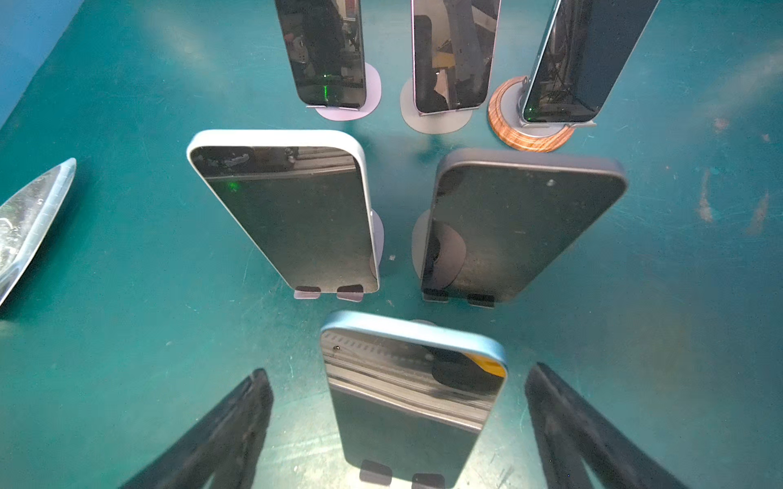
On the screen, which way vertically is the white-cased phone seen at (288,211) from the blue-cased phone seen at (411,406)? Up or down?

Up.

The white-cased phone seen at (288,211) is the destination. Which way should the blue-cased phone seen at (411,406) be pushed: left or right?

Left.

